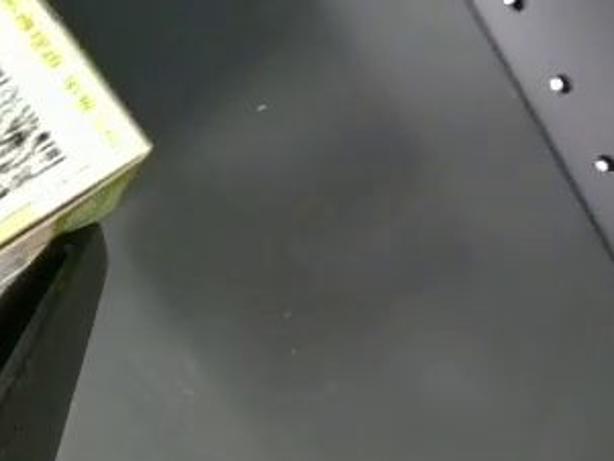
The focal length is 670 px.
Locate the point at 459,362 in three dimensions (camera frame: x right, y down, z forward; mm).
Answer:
(42, 36, 182)

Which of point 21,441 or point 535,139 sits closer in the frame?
point 21,441

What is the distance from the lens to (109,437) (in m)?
0.157

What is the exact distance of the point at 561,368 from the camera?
7.49 inches

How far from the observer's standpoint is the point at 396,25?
0.183 m

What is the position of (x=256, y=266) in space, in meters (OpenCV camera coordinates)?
(-0.013, 0.009, 0.171)

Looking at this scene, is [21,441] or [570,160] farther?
[570,160]

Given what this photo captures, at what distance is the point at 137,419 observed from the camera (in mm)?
160

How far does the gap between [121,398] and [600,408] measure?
5.35 inches

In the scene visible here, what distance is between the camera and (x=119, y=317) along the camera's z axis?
0.529 ft

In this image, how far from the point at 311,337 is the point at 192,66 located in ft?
0.244

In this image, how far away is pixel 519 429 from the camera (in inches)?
7.29

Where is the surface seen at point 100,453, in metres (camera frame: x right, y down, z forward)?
(-0.049, 0.053, 0.156)

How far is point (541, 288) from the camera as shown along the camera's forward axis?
18.9cm

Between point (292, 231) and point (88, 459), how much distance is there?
2.90 inches

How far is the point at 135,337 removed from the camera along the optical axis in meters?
0.162

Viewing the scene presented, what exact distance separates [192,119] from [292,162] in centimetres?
2.7

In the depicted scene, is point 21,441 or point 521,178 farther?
point 521,178

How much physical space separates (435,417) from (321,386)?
33mm

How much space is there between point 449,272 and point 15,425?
124 millimetres

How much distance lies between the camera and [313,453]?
170 millimetres
